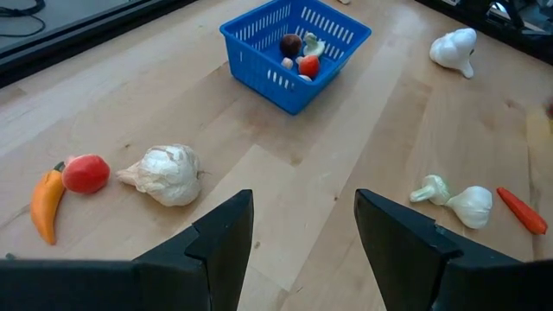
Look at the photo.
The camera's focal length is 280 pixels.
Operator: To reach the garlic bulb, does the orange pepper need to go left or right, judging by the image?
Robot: right
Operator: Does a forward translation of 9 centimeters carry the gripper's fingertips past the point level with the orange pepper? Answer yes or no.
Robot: yes
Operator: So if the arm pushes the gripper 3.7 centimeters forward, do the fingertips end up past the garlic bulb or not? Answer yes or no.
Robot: no
